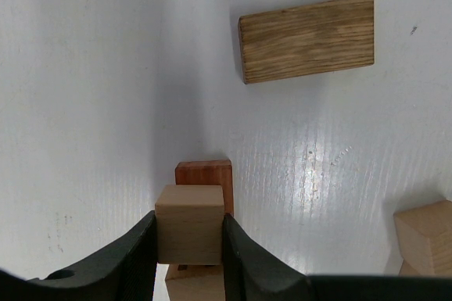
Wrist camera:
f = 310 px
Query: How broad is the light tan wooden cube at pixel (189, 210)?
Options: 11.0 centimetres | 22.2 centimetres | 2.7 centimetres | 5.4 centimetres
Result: 2.7 centimetres
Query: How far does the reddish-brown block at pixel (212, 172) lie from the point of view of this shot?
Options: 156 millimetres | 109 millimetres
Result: 156 millimetres
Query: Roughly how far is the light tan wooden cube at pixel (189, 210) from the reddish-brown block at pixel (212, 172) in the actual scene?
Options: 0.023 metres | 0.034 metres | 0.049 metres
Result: 0.034 metres
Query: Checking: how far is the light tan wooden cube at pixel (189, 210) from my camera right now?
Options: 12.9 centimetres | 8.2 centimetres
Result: 12.9 centimetres
